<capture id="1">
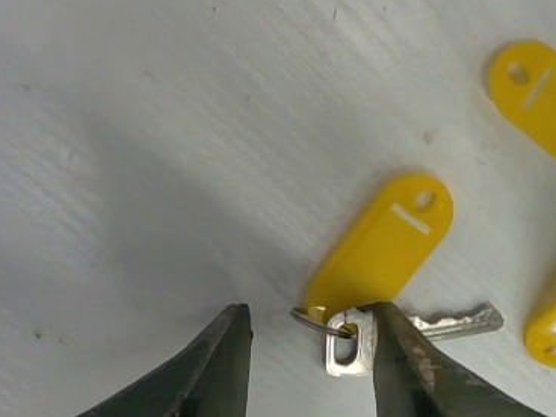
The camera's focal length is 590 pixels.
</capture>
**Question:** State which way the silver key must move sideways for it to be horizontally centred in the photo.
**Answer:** left

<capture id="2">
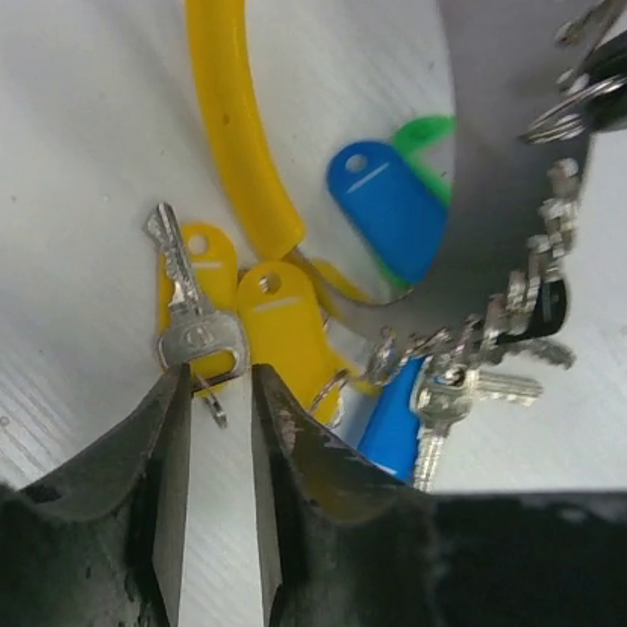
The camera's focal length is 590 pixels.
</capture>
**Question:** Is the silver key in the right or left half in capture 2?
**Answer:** left

